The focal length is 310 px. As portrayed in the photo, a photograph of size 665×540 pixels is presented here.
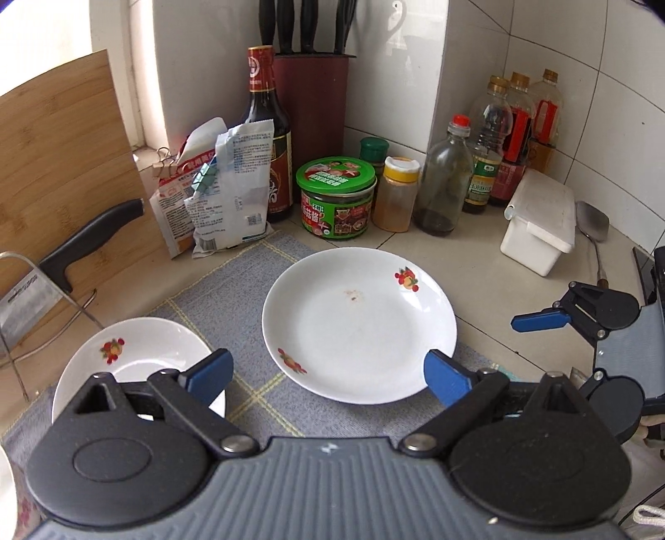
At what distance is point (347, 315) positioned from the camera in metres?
0.32

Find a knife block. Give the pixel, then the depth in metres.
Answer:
[309, 104], 0.367 metres

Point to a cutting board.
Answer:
(62, 166)

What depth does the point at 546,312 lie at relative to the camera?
21.8cm

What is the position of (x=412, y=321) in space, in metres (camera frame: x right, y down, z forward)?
(0.087, 0.044, 0.309)

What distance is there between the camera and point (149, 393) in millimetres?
80

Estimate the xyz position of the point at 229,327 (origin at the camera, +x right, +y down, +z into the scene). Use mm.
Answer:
(-100, 50, 299)

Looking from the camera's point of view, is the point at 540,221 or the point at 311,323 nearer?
the point at 311,323

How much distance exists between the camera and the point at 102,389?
74 mm

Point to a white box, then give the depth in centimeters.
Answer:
[540,220], 34.4 centimeters

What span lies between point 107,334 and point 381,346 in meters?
0.27

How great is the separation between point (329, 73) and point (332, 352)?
34.8cm

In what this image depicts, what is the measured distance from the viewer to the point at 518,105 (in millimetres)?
379

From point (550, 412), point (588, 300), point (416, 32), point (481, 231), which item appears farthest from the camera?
point (481, 231)

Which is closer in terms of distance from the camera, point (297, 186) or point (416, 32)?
point (416, 32)

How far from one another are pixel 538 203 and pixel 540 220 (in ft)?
0.18

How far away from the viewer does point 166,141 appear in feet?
1.14

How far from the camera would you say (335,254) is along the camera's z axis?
33.7 cm

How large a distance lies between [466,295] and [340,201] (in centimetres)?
18.9

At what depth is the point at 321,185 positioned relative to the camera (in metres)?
0.36

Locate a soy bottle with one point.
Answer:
(280,170)
